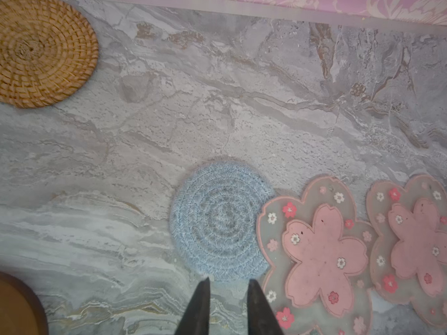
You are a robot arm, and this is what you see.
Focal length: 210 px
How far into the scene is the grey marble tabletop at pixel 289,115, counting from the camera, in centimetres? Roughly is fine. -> 24 cm
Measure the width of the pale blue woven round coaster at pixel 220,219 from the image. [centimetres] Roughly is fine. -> 8 cm
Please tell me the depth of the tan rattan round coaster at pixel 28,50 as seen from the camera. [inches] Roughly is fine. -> 8 in
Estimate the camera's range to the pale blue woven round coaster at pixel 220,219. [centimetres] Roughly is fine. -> 20 cm
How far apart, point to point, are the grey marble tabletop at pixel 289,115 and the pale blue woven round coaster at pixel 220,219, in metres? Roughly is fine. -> 0.13 m
